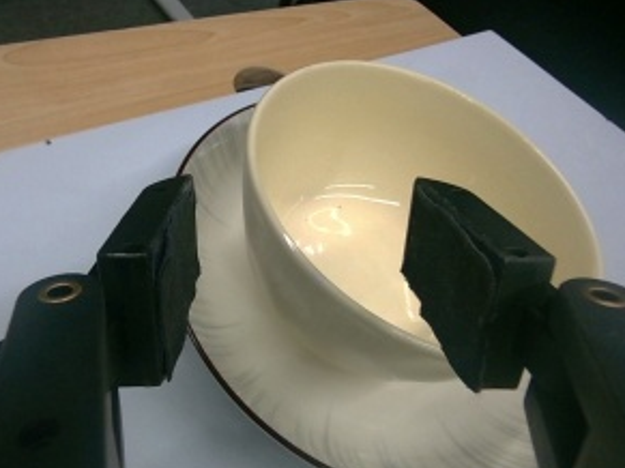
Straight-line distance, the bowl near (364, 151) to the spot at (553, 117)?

9.5 inches.

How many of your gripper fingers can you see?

Two

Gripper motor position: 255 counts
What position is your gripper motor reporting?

255 counts

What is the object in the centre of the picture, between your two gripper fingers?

A cream bowl

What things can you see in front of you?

I can see a cream bowl, a plate with a dark rim, a white sheet, a wooden surface and my two gripper fingers.

